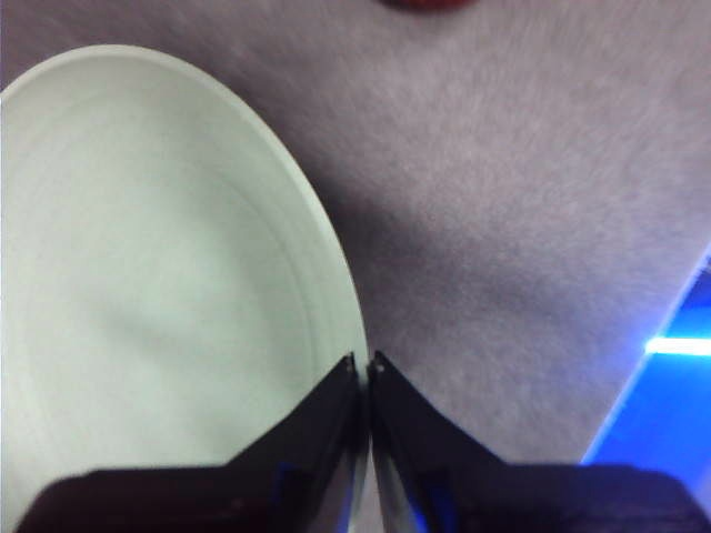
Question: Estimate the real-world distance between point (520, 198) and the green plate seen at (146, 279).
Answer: about 15.3 cm

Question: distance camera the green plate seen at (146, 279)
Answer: about 19.3 cm

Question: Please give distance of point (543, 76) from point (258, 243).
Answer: about 14.0 cm

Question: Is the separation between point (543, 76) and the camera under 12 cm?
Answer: no

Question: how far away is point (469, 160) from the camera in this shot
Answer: about 21.5 cm

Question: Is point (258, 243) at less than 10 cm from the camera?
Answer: no

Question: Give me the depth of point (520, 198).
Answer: about 21.1 cm

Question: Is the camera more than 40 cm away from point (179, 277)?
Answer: no

